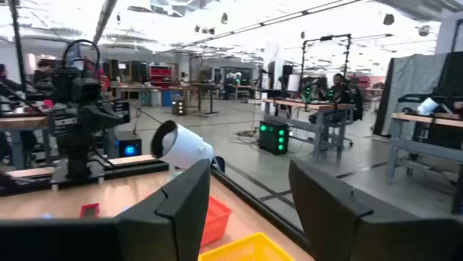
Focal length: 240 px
Q1. Should a helper move the orange bin seen at (215, 222) left or right, as seen here, to put it in line with the gripper? Format: JSON
A1. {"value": "right"}

Q2. How should the gripper move laterally to back off from the yellow bin seen at (255, 247): to the right or to the left? Format: JSON
A2. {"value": "left"}

